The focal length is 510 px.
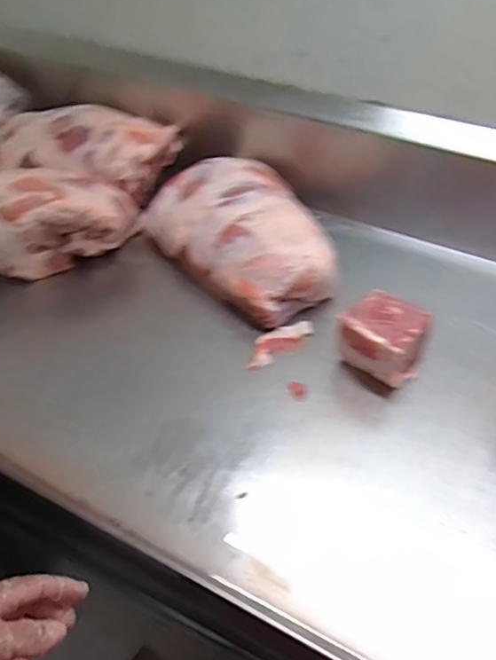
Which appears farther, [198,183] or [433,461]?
[198,183]

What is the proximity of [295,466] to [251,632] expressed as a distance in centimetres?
80.8

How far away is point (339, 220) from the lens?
92.1 centimetres

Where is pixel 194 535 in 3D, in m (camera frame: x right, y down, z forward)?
(-0.059, 0.231, 0.575)

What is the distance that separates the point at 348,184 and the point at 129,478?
662mm

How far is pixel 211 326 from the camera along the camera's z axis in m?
0.777

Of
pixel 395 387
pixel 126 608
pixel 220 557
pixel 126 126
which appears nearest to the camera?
pixel 220 557

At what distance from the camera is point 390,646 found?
19.58 inches

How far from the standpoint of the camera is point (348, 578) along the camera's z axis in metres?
0.540

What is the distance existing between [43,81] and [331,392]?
38.04 inches

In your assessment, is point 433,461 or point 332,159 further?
point 332,159

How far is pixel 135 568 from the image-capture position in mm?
1303

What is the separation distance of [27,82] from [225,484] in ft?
3.296

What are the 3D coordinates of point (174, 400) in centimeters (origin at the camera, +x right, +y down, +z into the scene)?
(-9.9, 9.6, 70.1)

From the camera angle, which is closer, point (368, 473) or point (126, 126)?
point (368, 473)

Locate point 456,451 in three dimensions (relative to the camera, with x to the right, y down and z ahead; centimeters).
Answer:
(26.0, 15.1, 62.3)

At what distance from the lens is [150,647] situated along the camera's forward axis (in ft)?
4.022

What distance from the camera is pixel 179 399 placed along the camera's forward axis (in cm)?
70.3

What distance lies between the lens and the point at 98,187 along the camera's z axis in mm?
854

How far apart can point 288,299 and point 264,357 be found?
94 mm

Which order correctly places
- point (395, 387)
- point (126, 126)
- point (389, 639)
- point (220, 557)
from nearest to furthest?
1. point (389, 639)
2. point (220, 557)
3. point (395, 387)
4. point (126, 126)

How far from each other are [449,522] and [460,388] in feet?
0.667

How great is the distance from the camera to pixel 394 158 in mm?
923
